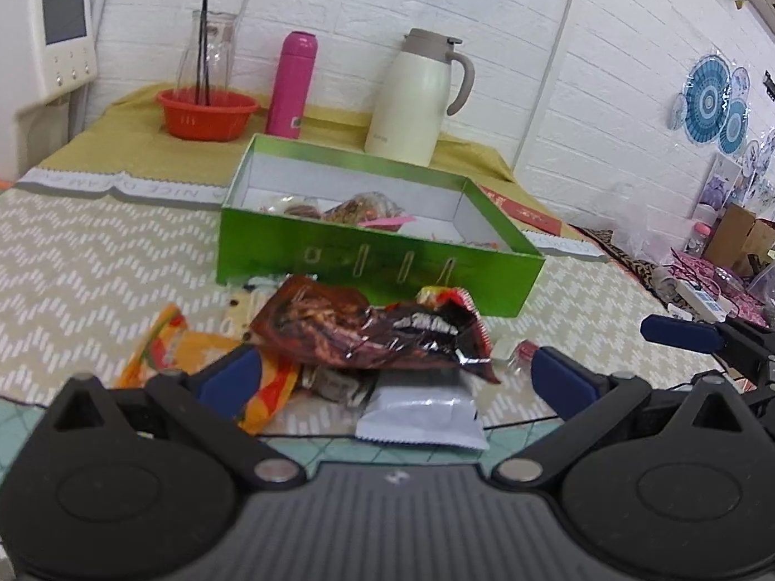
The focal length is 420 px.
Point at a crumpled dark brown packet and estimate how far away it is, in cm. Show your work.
Position in the image: (366, 329)
Edge pixels: (256, 316), (488, 339)
Size in the image = √((488 − 256)² + (339 − 316)²) = 233 px
Real size ≈ 14.6 cm
Depth = focal length × real size / size in the image = 420 × 14.6 / 233 = 26.3 cm
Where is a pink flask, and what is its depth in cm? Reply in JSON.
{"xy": [291, 85], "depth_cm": 65.7}
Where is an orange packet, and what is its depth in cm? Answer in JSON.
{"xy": [182, 352], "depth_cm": 20.3}
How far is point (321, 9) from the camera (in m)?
0.677
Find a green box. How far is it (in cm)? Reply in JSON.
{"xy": [377, 261], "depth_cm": 32.2}
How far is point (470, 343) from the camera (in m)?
0.256
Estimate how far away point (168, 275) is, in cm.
29.3
